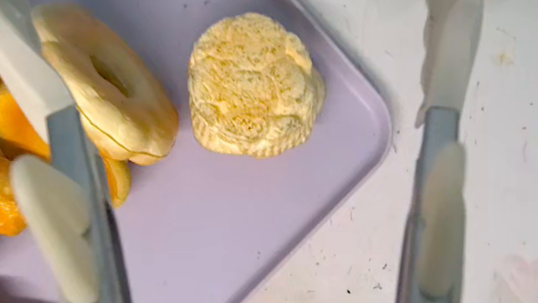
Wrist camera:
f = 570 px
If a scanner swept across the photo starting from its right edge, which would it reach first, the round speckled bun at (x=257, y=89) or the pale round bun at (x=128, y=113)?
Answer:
the round speckled bun
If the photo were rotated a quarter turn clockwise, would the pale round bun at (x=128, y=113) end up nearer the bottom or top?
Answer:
top
